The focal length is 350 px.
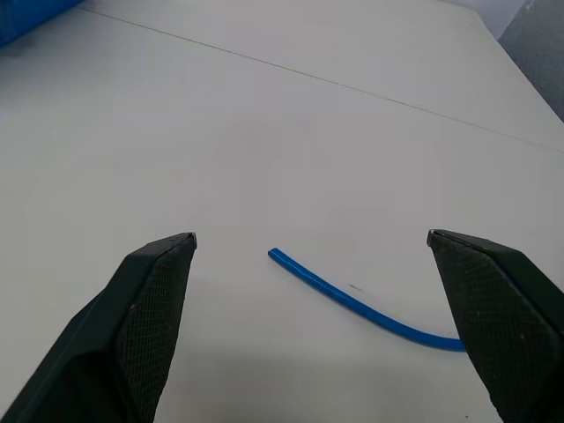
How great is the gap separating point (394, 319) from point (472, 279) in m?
0.074

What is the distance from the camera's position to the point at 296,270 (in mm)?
150

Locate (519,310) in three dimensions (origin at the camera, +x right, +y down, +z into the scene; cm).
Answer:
(4.5, 1.8, 6.4)

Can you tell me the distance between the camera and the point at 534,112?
0.346m

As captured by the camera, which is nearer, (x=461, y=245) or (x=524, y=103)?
(x=461, y=245)

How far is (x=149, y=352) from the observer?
0.068m

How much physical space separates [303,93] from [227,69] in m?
0.061

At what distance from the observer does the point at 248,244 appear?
15.7 centimetres

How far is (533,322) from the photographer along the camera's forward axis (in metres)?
0.061

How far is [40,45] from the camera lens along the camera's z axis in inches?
9.08

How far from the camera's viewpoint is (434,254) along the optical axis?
100 millimetres

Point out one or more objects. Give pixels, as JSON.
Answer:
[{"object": "thin light-blue cable", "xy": [352, 300]}]

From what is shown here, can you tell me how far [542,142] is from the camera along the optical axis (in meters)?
0.303

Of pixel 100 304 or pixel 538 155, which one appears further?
pixel 538 155

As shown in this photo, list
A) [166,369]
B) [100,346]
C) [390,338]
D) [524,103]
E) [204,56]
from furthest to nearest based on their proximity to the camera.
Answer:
[524,103] > [204,56] > [390,338] > [166,369] > [100,346]

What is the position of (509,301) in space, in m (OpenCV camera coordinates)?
(0.045, 0.017, 0.067)
